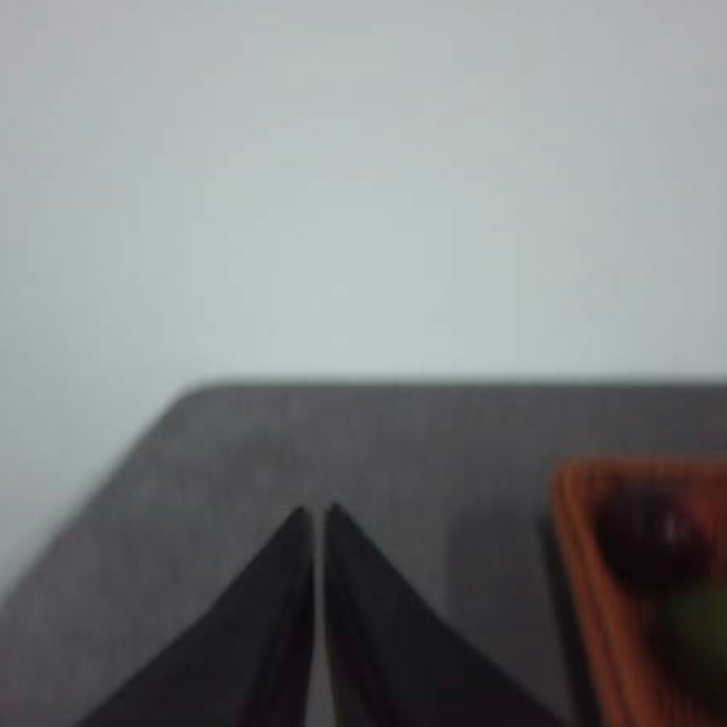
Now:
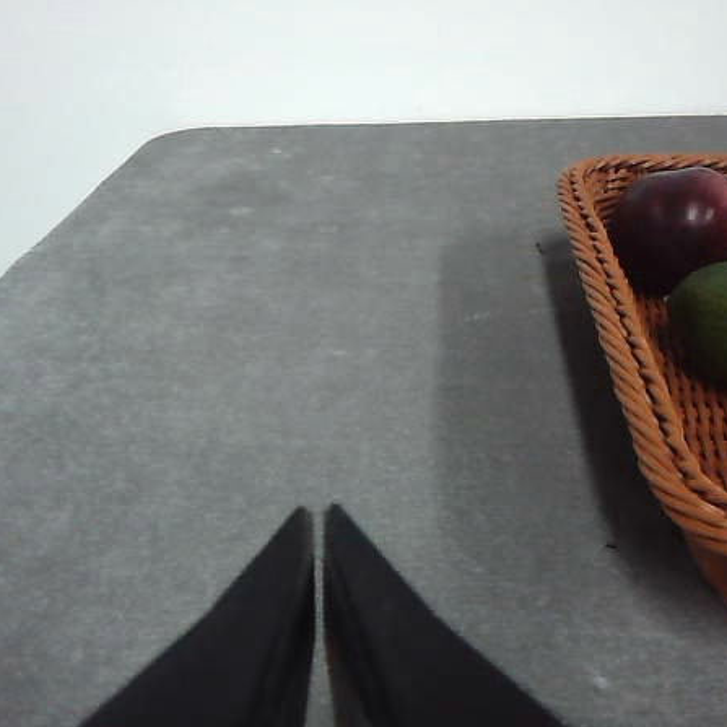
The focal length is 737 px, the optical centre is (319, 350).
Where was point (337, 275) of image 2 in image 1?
hidden
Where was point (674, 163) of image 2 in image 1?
[652, 475]
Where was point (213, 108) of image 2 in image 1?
[239, 365]
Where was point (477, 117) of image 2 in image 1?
[477, 379]
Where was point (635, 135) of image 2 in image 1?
[621, 404]
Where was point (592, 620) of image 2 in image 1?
out of view
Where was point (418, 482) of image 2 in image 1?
out of view
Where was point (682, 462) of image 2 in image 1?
out of view
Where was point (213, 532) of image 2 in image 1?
out of view
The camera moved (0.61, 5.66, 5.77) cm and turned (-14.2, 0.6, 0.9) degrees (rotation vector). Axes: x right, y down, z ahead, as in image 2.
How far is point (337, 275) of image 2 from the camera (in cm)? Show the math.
In image 1: hidden, so can't triangulate
Depth ≈ 44.8 cm
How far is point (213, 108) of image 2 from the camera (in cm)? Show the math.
In image 1: (239, 365)
Lens distortion: small
Without the rotation = (239, 365) rotated by (14.2, -0.6, -0.9) degrees = (228, 181)
Parallax in y = 181 - 108 = 73 px
Pixels from centre = 181 - 350 = -169 px
Depth = (focal length * move down - pixels from centre * move ahead) / parallax = (737 * 5.66 - (-169) * 5.77) / 73 = (4171.42 - (-975.13)) / 73 = 5146.55 / 73 = 70.5 cm
